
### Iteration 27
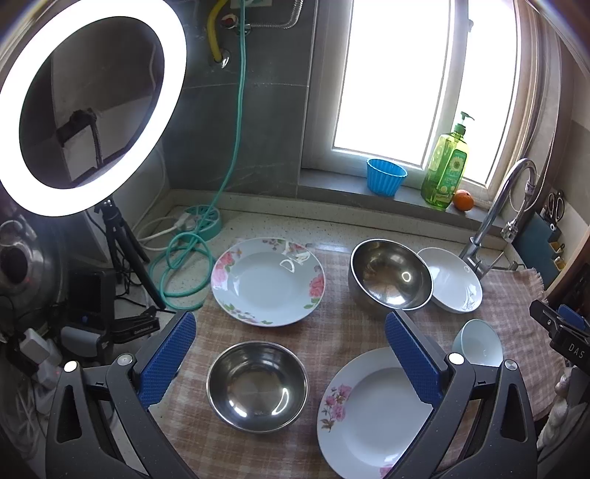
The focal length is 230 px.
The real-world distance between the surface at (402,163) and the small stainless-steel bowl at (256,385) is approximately 26 in.
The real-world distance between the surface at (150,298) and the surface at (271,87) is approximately 19 in.
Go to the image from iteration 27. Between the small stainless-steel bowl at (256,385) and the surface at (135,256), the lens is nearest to the small stainless-steel bowl at (256,385).

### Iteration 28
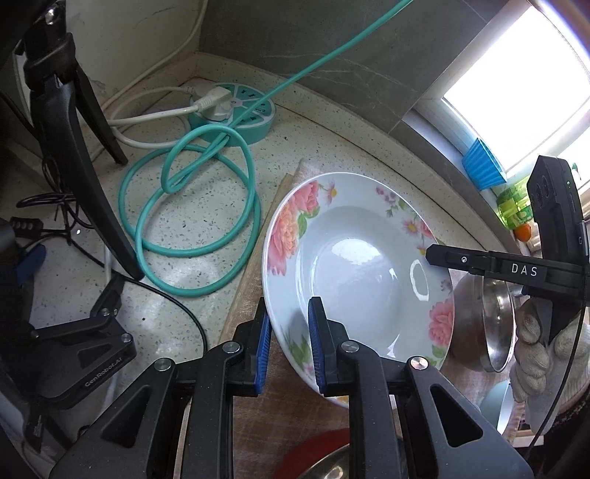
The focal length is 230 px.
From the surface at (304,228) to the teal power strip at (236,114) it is 7 in.
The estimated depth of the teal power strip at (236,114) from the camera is 9 in.
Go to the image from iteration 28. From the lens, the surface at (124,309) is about 6 in away.
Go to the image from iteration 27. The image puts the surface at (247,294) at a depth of 14 in.
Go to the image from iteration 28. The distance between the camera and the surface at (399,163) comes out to 14 in.
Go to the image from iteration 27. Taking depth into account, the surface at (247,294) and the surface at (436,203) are 21 in apart.
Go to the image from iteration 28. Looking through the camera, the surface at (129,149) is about 8 in away.
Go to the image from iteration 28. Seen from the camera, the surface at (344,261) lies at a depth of 7 in.
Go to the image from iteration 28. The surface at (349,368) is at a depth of 3 in.
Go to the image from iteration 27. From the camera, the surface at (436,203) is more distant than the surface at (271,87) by 6 in.
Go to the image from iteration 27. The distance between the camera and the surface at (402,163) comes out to 23 in.
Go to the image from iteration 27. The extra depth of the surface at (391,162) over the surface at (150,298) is 8 in.
